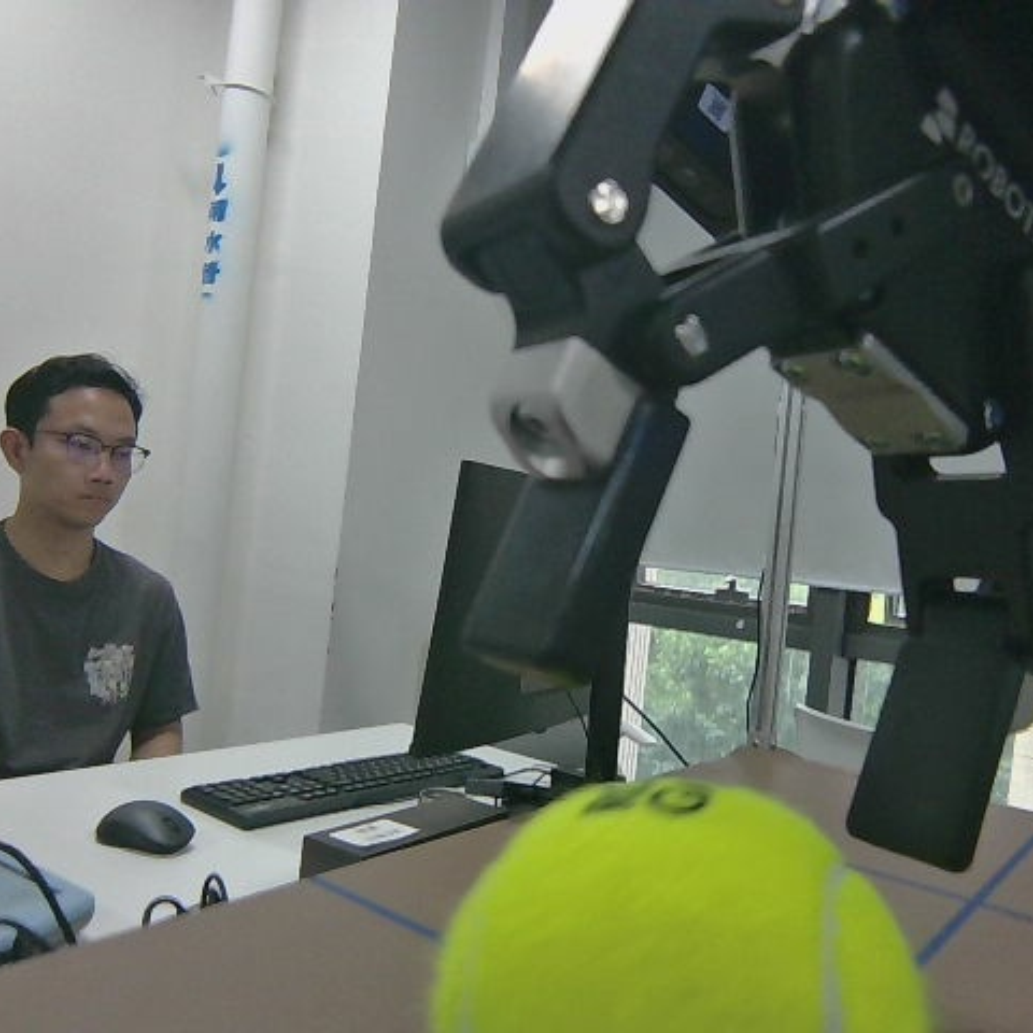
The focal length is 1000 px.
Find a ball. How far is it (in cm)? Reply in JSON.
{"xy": [676, 915], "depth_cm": 11.2}
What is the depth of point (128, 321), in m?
2.506
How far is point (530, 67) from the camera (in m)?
0.131
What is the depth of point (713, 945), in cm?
11.0
